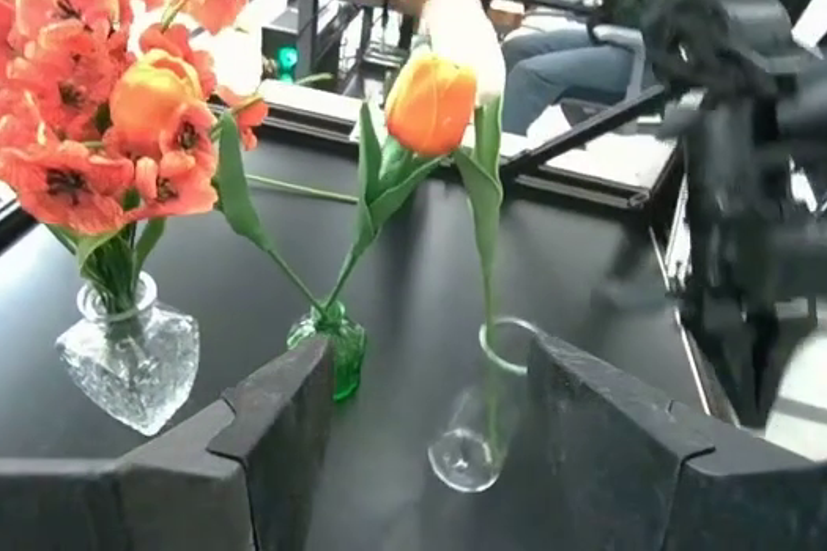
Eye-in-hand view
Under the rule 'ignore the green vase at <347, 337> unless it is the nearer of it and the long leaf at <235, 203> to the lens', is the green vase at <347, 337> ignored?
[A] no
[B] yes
B

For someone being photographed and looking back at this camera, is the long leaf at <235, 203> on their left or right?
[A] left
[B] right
B

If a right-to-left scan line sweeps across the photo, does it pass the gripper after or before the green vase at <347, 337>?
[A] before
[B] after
A

